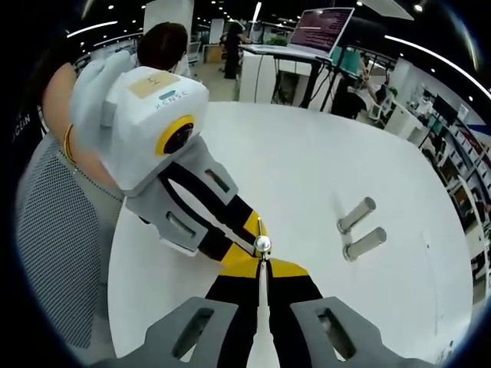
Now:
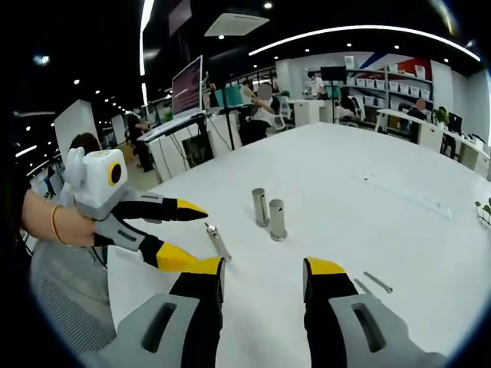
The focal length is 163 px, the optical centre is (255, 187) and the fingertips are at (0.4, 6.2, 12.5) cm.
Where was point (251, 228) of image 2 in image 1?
[329, 227]
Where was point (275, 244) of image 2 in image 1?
[343, 260]
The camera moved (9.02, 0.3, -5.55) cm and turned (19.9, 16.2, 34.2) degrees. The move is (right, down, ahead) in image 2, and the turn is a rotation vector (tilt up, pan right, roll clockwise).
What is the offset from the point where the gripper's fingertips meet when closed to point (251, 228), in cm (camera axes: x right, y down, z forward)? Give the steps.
Match in image 1: (329, 227)
Lens distortion: too large to triangulate
Depth ≈ 26.6 cm
Right of the camera ≈ -0.7 cm
Down from the camera ≈ 6.9 cm
Offset = (right, down, depth) - fingertips = (-0.7, 6.9, 26.6) - (0.4, 6.2, 12.5) = (-1.1, 0.7, 14.1) cm
Between the fingers? no
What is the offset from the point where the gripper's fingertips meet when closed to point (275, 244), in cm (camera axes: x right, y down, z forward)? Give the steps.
Match in image 1: (343, 260)
Lens distortion: too large to triangulate
Depth ≈ 23.2 cm
Right of the camera ≈ 2.9 cm
Down from the camera ≈ 8.5 cm
Offset = (right, down, depth) - fingertips = (2.9, 8.5, 23.2) - (0.4, 6.2, 12.5) = (2.5, 2.3, 10.7) cm
Between the fingers? no
